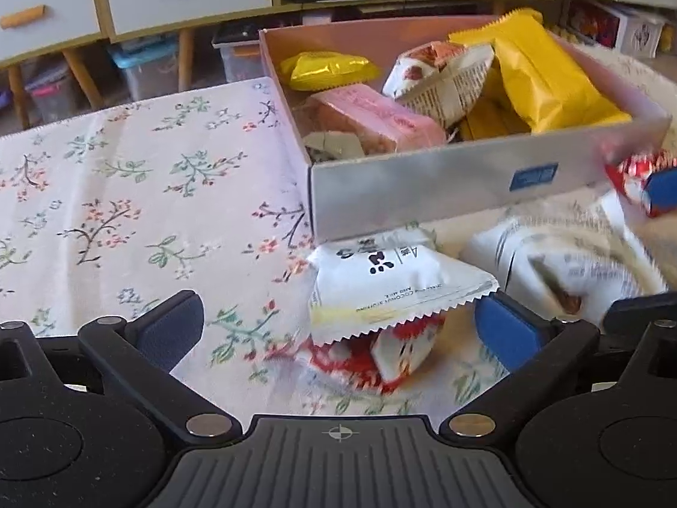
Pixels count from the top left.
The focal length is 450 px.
Input: Robot gripper fingers open to 38 millimeters: is the cream snack packet at pixel column 439, row 79 too wide to fit between them? Return a boolean.
Output: true
Input: The white packet at pixel column 386, row 279 is staying where it is; to get the cream snack packet at pixel column 439, row 79 there, must it go farther from the camera or closer to it?
Output: closer
Input: In this photo, would you say the cream snack packet at pixel column 439, row 79 is down or up from the white packet at pixel column 386, row 279?
Output: up
